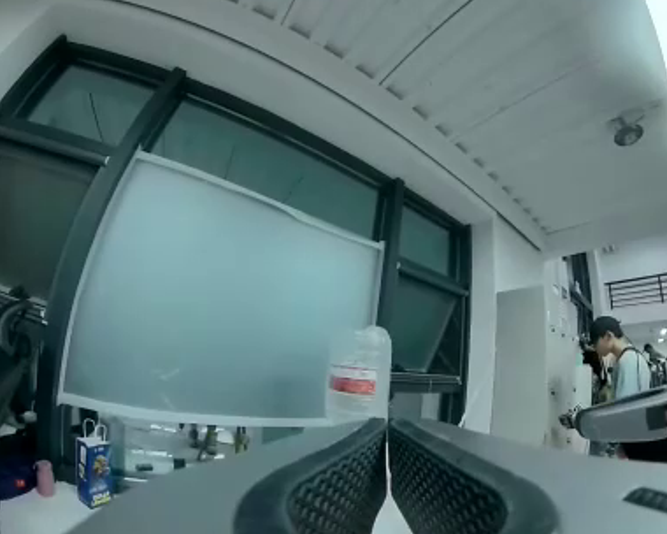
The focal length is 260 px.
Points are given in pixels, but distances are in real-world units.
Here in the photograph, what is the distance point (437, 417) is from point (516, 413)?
71.5cm

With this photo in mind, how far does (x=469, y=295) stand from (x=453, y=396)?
888 mm

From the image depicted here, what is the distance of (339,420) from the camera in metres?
0.92

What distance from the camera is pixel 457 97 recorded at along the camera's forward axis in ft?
4.99

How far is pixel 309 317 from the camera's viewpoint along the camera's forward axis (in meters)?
1.54

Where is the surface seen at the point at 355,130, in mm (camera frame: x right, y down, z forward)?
(124, -897, 1670)

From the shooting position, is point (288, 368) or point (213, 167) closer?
point (288, 368)

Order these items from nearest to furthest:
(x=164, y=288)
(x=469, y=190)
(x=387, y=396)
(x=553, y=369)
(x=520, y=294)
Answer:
(x=387, y=396) → (x=164, y=288) → (x=553, y=369) → (x=520, y=294) → (x=469, y=190)

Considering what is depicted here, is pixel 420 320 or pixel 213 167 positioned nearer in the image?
pixel 213 167

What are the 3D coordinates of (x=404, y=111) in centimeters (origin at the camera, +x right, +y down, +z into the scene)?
(46.0, -109.4, 169.0)

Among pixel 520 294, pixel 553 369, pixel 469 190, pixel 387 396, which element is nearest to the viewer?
pixel 387 396

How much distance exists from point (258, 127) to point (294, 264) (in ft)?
3.18

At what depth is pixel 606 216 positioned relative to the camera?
78.43 inches

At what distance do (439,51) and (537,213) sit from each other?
2.04m

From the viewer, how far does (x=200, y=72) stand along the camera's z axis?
137.7cm

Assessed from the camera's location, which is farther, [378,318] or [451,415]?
[451,415]

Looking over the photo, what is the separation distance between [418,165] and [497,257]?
1.07 m

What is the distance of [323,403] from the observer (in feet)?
4.76

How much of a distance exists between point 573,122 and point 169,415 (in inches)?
118.71

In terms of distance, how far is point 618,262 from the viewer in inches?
200.54

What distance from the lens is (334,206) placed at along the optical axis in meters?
1.90

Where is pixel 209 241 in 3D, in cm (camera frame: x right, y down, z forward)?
(-64.4, -13.8, 136.3)

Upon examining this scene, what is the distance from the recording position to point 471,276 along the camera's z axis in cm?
218.4
